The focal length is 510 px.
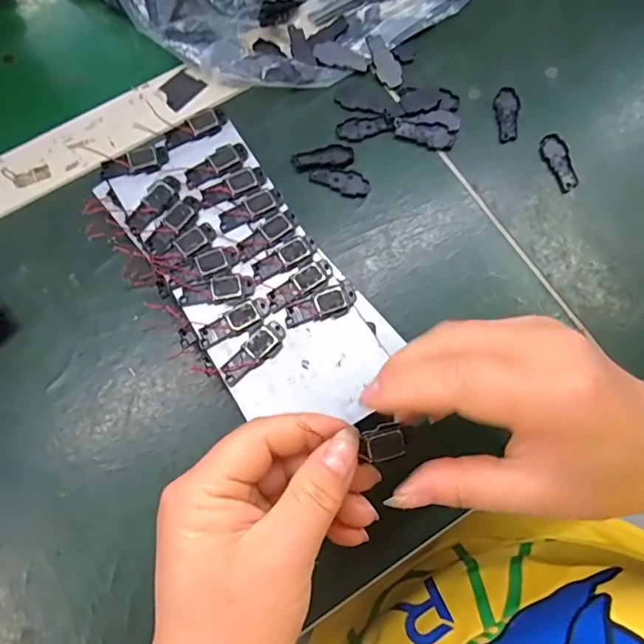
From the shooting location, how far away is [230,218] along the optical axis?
288 mm

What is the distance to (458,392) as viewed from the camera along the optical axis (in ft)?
0.59

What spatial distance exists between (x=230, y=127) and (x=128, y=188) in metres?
0.07

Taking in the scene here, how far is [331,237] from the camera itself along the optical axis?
31.6cm

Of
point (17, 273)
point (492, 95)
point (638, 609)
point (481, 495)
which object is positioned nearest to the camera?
point (481, 495)

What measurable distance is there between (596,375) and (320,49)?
281 millimetres

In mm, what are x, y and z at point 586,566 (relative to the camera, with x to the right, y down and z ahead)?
(146, 135, 284)

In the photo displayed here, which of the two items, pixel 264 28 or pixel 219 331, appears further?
pixel 264 28

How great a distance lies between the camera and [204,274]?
277 mm

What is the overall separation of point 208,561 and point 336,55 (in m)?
0.32

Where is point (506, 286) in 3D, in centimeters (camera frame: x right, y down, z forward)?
(11.1, -2.2, 30.8)

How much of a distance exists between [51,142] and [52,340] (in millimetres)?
131

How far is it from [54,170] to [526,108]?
31.1 cm

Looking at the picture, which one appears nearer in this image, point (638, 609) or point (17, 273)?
point (638, 609)

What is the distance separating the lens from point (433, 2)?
36.2cm

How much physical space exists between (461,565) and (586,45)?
36.4 cm

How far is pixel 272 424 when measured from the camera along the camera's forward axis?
206mm

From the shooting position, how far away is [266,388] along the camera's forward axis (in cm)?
26.3

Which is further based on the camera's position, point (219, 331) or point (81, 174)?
point (81, 174)

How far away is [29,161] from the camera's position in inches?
12.95

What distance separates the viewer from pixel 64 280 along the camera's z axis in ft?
1.01

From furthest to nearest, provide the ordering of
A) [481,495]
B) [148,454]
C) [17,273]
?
[17,273] → [148,454] → [481,495]

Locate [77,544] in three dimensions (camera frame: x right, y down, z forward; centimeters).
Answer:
(-12.5, 11.4, 26.2)
